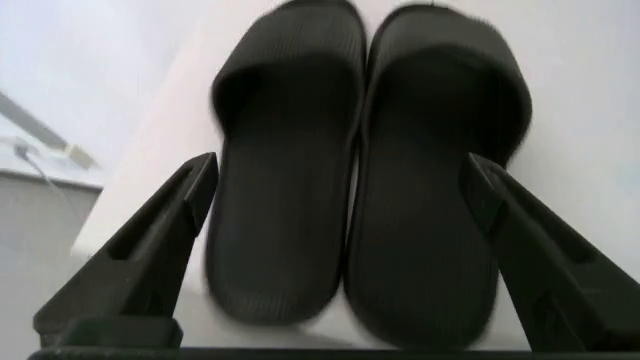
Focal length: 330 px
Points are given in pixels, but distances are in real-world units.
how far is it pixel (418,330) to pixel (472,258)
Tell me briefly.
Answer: Going straight from pixel (418,330) to pixel (472,258) covers 5.0 centimetres.
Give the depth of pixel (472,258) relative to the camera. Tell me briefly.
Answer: The distance between the lens and pixel (472,258) is 18.0 centimetres.
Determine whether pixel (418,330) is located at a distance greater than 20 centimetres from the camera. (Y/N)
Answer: N.
